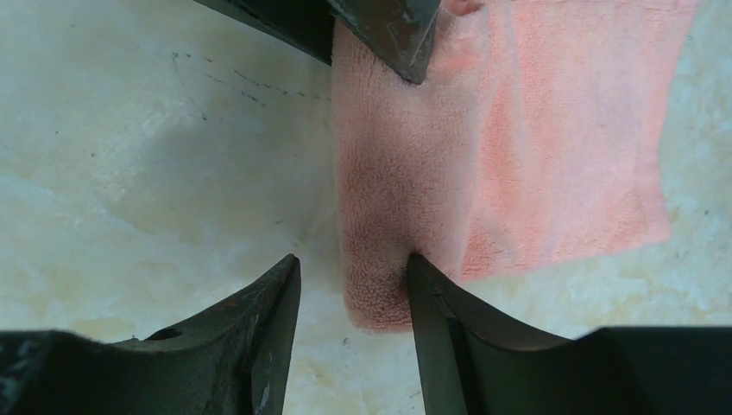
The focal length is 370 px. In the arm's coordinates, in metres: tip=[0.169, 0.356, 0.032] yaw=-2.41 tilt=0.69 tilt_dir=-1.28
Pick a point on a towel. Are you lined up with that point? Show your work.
Towel: pixel (499, 175)
Where the gripper would land if it went straight down: (356, 261)
Offset right in the picture ≈ 0.064 m
Offset up in the picture ≈ 0.032 m
Picture right, in the arm's axes = (cos(yaw), sin(yaw)) = (cos(-2.41), sin(-2.41)) = (-0.744, -0.668)
Picture up, in the arm's axes = (-sin(yaw), cos(yaw)) = (0.668, -0.744)
Move = offset right × picture right + offset up × picture up = 0.064 × (-0.744, -0.668) + 0.032 × (0.668, -0.744) = (-0.026, -0.067) m
Goal = tip + move = (0.169, 0.356) + (-0.026, -0.067) = (0.143, 0.289) m
Length of the move = √((-0.026)² + (-0.067)²) = 0.072 m
Lined up (within 0.02 m)? 0.072 ≥ 0.02, so no
